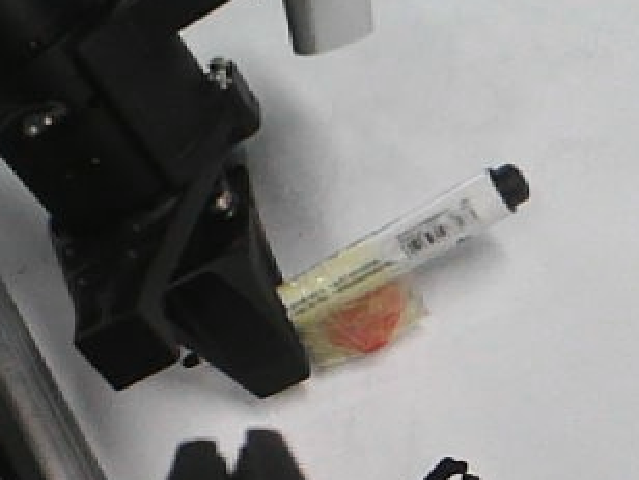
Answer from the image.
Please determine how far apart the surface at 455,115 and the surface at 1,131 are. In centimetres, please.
17 centimetres or so.

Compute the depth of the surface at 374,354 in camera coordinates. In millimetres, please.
Around 351 millimetres.

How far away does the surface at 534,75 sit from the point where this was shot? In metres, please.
The camera is 0.37 metres from the surface at 534,75.

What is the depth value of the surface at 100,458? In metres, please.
Roughly 0.37 metres.

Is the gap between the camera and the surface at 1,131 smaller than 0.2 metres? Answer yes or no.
no

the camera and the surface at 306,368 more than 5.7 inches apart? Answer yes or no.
yes

